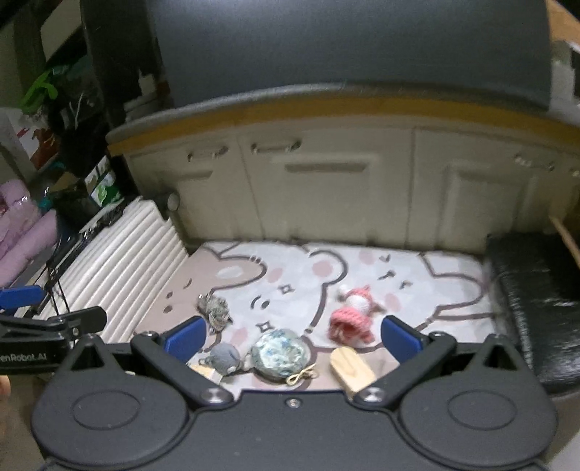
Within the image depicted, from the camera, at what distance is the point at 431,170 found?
0.432m

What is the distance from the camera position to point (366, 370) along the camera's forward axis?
0.358m

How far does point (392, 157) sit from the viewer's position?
1.453 ft

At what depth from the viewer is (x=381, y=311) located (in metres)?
0.454

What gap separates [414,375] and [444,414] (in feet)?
0.060

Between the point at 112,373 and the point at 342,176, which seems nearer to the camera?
the point at 112,373

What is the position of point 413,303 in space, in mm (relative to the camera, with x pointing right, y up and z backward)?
(211, -91, -446)

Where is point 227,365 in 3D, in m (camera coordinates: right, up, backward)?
(-0.108, -0.179, -0.392)

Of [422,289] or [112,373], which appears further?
[422,289]

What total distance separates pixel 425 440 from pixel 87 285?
58.2 centimetres

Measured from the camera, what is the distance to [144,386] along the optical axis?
2.06 inches

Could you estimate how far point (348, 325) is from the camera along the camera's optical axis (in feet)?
1.343

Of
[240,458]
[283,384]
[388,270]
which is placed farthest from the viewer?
[388,270]

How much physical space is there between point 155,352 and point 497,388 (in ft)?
0.320

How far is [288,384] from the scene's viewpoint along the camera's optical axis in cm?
38.1

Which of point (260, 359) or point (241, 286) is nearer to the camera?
point (260, 359)

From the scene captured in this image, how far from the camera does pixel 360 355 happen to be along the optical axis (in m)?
0.398

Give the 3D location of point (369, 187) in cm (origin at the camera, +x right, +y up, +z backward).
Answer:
(14.3, 12.8, -50.2)

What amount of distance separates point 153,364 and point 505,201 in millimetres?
587

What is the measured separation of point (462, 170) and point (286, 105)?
13.12 inches

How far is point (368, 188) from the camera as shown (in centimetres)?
50.4

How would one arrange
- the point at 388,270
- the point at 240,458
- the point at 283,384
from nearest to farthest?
the point at 240,458 < the point at 283,384 < the point at 388,270

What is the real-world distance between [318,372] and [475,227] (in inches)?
16.55
